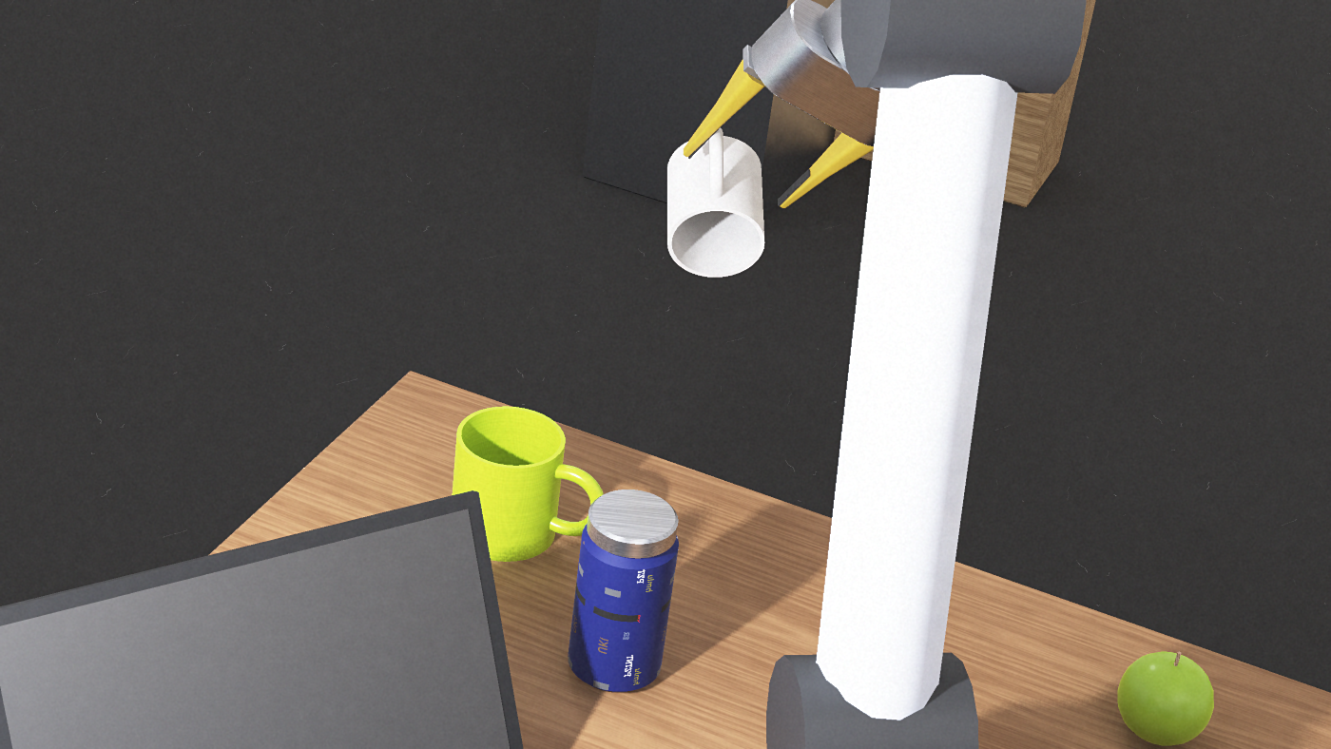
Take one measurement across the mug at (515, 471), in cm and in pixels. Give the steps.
Real size ~ 10.2 cm
Edges: (479, 411), (554, 537)
Size in pixels = sqrt((554 - 479)**2 + (537 - 411)**2) = 147 px
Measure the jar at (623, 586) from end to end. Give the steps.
Real size ~ 13.3 cm
Edges: (608, 691), (637, 491)
Size in pixels = sqrt((637 - 608)**2 + (691 - 491)**2) = 202 px
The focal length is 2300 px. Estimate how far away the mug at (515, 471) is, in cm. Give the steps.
Depth = focal length * real size / size in pixels = 2300 * 10.2 / 147 = 159.6 cm
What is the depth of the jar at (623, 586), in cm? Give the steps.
Depth = focal length * real size / size in pixels = 2300 * 13.3 / 202 = 151.4 cm
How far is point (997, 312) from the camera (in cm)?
339.4
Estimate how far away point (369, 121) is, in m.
3.68
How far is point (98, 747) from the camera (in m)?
1.25
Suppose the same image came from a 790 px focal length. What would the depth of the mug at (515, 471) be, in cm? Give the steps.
Depth = focal length * real size / size in pixels = 790 * 10.2 / 147 = 54.8 cm
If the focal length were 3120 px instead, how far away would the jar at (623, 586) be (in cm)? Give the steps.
Depth = focal length * real size / size in pixels = 3120 * 13.3 / 202 = 205.4 cm
